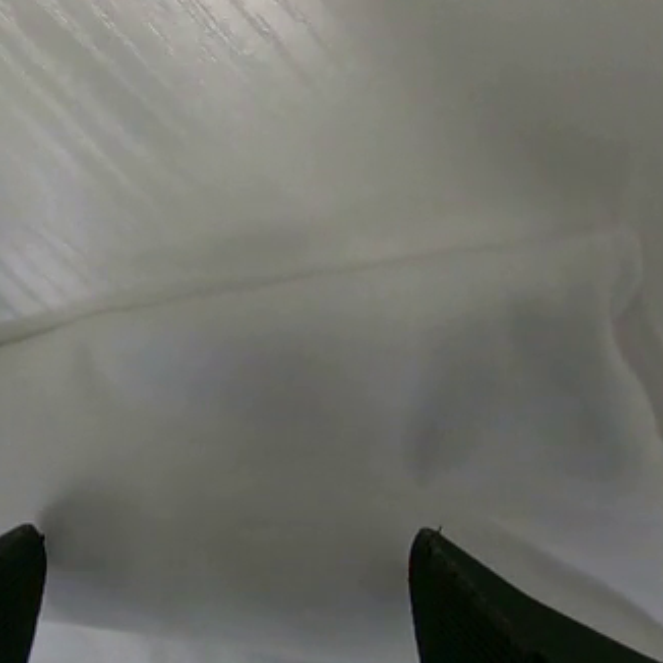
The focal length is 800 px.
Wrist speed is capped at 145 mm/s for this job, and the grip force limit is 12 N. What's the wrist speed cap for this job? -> The wrist speed cap is 145 mm/s.
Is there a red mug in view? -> No, no mug.
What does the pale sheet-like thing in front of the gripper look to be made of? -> It looks like thin, soft fabric or a similar flexible sheet.
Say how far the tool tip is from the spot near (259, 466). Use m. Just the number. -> 0.024
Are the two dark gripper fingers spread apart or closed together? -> Spread apart
